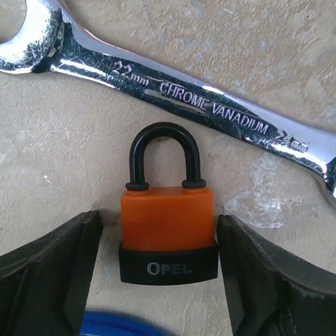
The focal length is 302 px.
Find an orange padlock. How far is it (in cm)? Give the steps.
Location: (167, 224)
Edges: (168, 122), (168, 285)
Size in the image = 285 - 122 = 163 px
Real size: about 7.2 cm
Depth = focal length * real size / size in the image = 302 * 7.2 / 163 = 13.3 cm
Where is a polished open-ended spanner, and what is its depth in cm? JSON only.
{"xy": [201, 119], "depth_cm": 13.7}
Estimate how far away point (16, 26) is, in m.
0.130
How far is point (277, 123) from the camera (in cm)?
13.8
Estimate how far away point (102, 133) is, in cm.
14.3
